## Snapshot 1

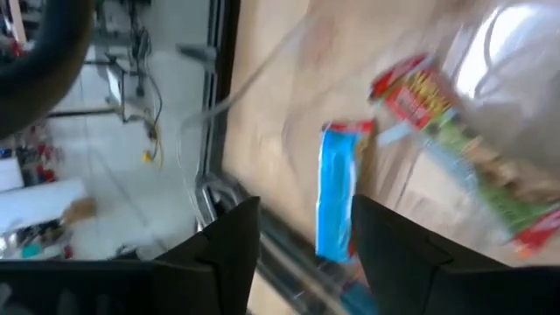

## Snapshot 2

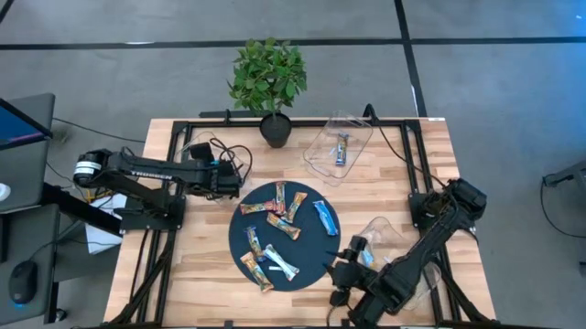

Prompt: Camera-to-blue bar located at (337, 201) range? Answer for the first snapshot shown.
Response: The blue bar located at (337, 201) sits about 22.7 centimeters away.

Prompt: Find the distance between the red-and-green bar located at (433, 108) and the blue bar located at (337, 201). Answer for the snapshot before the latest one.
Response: My estimate is 9.7 centimeters.

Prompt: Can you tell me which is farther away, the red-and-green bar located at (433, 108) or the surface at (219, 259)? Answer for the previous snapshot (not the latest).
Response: The farther one is the red-and-green bar located at (433, 108).

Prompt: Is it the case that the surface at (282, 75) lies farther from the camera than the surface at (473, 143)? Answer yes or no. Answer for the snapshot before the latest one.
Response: yes

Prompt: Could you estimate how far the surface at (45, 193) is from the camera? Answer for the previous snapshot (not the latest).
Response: About 450.2 centimeters.

